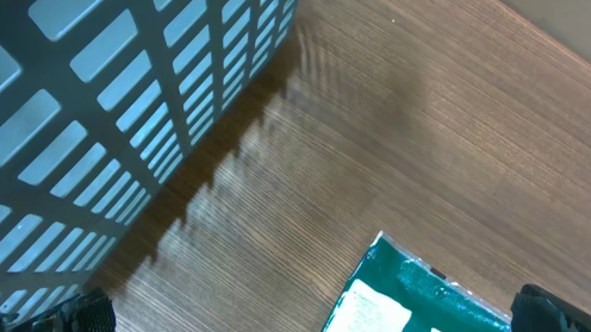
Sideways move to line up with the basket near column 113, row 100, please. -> 8.0 centimetres left or so.
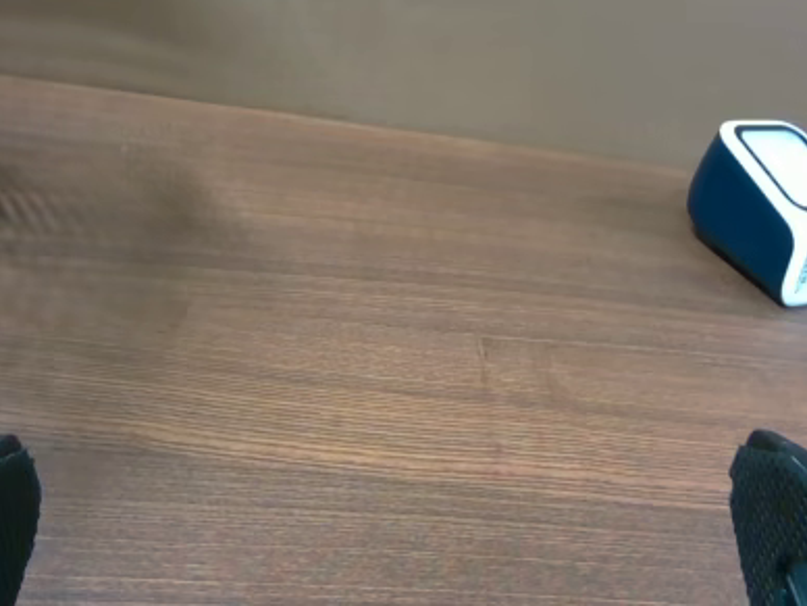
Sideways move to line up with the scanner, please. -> 26.3 centimetres right or so.
